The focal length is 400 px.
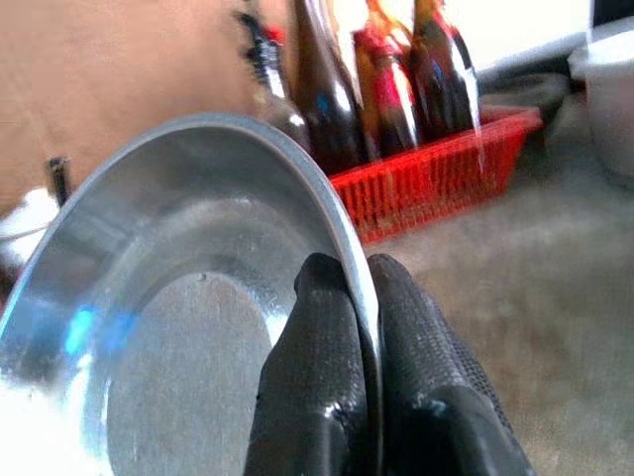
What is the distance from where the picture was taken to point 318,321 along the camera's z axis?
2.63 inches

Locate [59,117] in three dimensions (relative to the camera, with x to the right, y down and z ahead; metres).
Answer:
(-0.311, -0.141, 0.486)

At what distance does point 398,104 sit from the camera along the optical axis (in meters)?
0.38

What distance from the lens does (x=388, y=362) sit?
0.215 ft

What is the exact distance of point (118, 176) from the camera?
0.512ft

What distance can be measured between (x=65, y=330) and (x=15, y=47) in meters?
0.44

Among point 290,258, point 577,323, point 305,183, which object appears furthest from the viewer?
point 577,323

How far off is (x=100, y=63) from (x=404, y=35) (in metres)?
0.35

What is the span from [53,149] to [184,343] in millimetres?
463

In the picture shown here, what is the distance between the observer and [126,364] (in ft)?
0.54

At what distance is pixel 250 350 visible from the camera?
0.438 ft

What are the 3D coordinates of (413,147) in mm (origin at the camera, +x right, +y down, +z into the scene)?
(91, -82, 384)

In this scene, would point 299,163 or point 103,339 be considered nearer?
point 299,163

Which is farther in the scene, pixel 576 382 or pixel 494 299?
pixel 494 299

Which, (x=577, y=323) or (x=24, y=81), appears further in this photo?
(x=24, y=81)

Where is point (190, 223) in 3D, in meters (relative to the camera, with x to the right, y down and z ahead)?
(-0.053, -0.004, 0.167)

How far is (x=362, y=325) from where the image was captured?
71mm

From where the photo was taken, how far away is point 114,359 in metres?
0.17

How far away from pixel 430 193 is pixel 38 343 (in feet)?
1.07

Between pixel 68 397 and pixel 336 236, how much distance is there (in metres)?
0.15

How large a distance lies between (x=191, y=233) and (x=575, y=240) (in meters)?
0.32

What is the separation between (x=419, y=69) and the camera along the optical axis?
392mm

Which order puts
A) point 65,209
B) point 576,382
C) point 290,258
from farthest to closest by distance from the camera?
point 576,382 > point 65,209 > point 290,258
